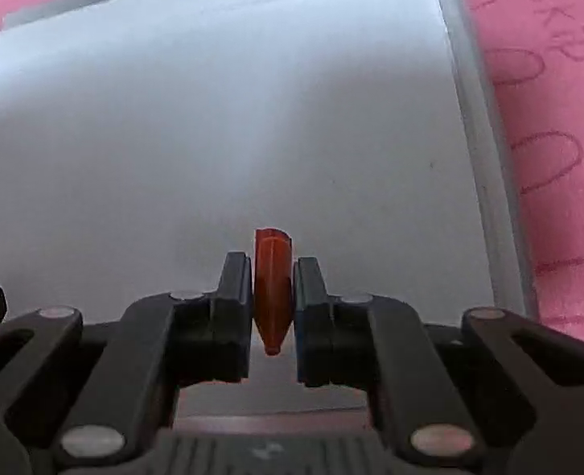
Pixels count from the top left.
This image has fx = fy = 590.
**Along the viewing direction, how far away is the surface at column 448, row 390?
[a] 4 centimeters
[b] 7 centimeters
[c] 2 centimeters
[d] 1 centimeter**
b

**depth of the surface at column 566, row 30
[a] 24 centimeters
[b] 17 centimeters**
a

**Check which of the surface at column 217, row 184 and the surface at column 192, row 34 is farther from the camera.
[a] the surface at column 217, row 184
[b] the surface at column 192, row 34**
b

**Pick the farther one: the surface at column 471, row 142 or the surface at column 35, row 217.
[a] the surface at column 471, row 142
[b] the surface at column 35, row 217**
b

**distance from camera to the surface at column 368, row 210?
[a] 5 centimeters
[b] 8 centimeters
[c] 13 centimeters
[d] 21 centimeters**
d

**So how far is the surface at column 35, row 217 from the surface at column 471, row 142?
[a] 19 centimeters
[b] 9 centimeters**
a

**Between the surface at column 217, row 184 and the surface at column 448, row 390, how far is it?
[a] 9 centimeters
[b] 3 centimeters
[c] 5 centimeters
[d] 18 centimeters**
d

